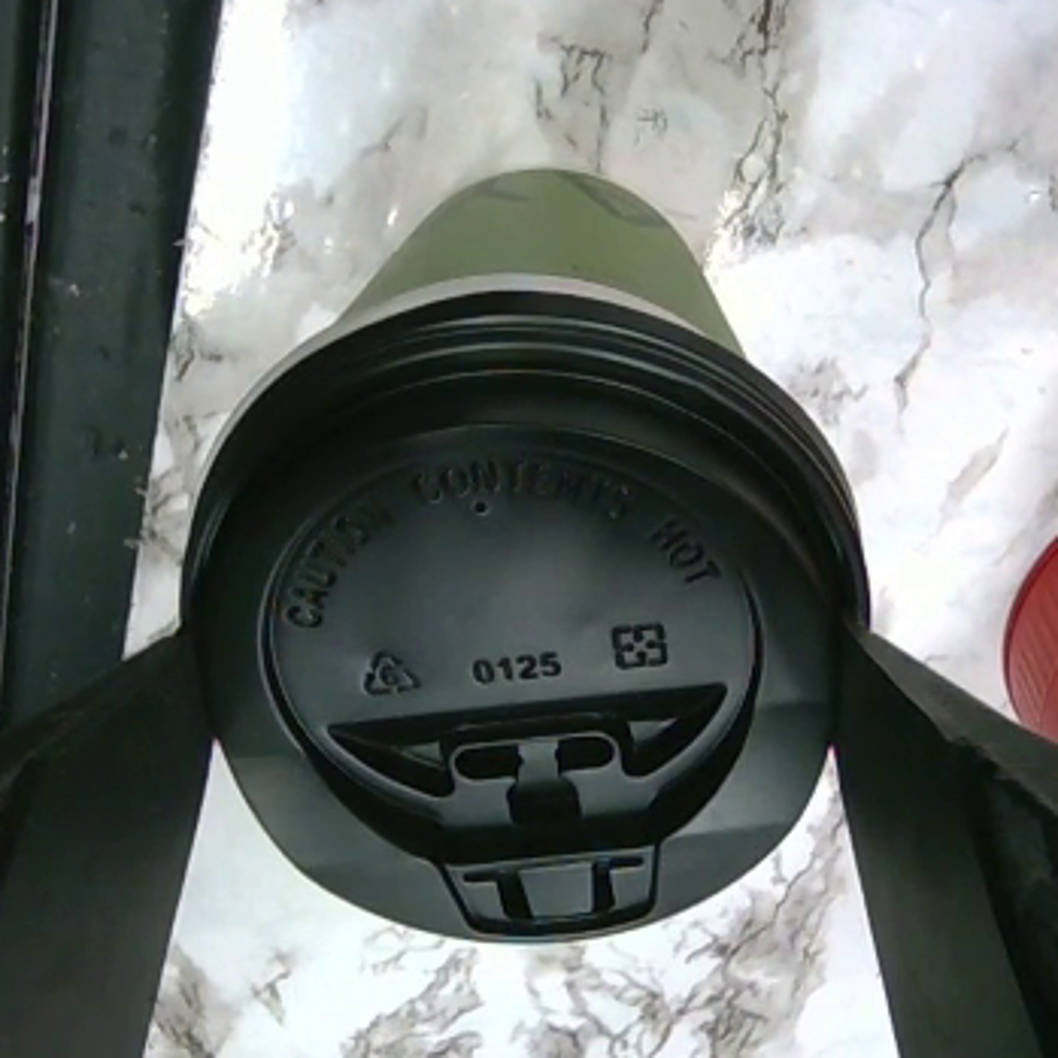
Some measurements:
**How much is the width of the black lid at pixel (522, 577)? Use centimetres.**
8.0 cm, roughly.

